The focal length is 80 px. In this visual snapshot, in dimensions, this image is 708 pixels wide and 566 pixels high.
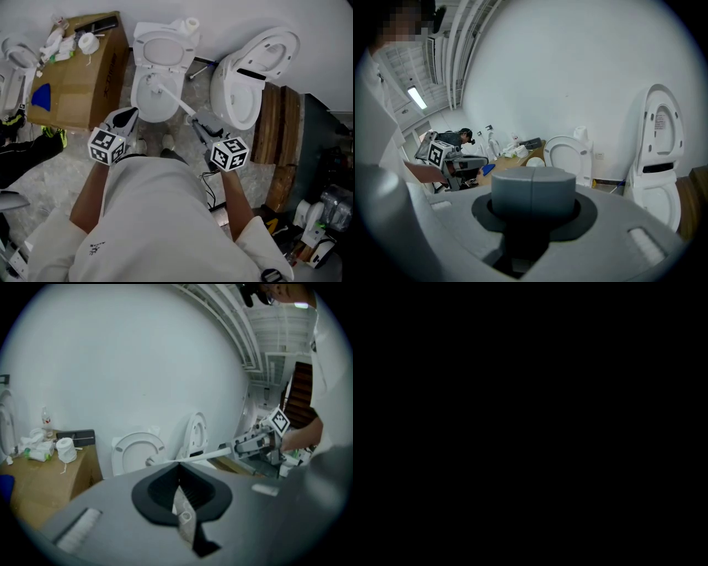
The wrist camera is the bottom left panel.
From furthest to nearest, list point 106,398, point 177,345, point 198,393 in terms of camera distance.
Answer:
point 198,393 > point 177,345 > point 106,398

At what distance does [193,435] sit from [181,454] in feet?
0.957

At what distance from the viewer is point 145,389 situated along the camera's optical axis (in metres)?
0.691

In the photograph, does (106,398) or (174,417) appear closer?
(106,398)

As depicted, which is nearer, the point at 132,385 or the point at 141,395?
the point at 132,385

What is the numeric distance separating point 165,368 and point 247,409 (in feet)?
11.513

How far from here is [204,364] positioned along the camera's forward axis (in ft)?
3.180

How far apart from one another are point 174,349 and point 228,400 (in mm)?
1462

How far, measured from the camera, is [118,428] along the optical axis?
649 millimetres

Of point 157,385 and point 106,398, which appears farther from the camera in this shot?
point 157,385

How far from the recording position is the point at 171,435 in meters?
0.996

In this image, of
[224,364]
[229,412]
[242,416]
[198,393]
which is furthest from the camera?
[242,416]

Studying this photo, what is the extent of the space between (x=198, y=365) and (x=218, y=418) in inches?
40.33

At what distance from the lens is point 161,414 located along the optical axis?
0.845m

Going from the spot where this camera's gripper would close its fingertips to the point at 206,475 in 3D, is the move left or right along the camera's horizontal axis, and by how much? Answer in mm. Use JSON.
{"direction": "right", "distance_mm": 21}

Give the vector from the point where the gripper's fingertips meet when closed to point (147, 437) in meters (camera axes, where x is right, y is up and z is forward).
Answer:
(-0.195, -0.044, 0.396)

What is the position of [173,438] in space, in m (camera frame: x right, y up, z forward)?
(-0.044, -0.197, 1.020)

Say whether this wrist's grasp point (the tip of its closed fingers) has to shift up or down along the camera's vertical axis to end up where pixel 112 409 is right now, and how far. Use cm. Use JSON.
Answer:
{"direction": "up", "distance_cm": 16.5}

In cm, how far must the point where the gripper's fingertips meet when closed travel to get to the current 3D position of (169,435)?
87.7

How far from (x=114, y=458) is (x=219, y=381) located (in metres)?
1.640

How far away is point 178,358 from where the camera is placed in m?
0.758

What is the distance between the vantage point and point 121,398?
0.601 meters

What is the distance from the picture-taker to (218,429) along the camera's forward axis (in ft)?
5.314

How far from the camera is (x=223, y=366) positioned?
3.991 feet

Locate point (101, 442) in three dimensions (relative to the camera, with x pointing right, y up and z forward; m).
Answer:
(-0.678, -0.172, 0.582)

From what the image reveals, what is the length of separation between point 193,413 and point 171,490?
3.152 feet

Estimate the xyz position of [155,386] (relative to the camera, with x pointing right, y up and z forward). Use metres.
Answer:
(-0.199, 0.345, 0.731)
